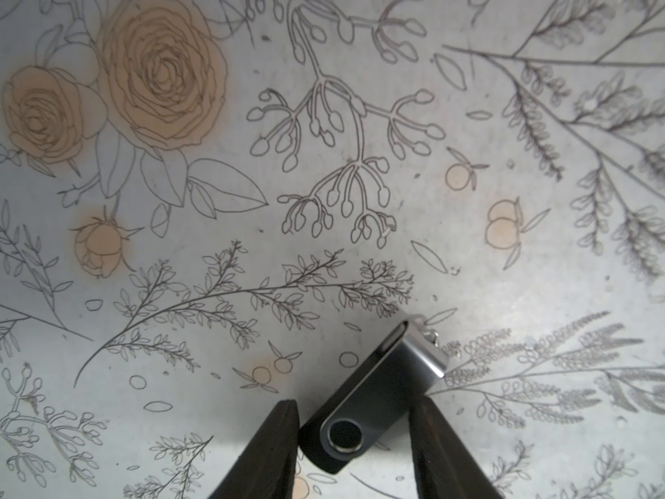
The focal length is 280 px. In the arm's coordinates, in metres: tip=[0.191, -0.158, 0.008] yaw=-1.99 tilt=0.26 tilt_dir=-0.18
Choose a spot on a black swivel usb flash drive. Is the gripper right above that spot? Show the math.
Black swivel usb flash drive: pixel (377, 388)
Going straight down, the gripper lands at: (349, 409)
Offset right in the picture ≈ 0.008 m
Offset up in the picture ≈ 0.014 m
Picture right, in the arm's axes = (cos(yaw), sin(yaw)) = (cos(-1.99), sin(-1.99)) = (-0.407, -0.913)
Picture up, in the arm's axes = (-sin(yaw), cos(yaw)) = (0.913, -0.407)
Move = offset right × picture right + offset up × picture up = 0.008 × (-0.407, -0.913) + 0.014 × (0.913, -0.407) = (0.010, -0.013) m
Target = tip + move = (0.191, -0.158) + (0.010, -0.013) = (0.201, -0.171) m
Distance to move = √(0.010² + (-0.013)²) = 0.016 m
Lined up (within 0.02 m)? 0.016 < 0.02, so yes
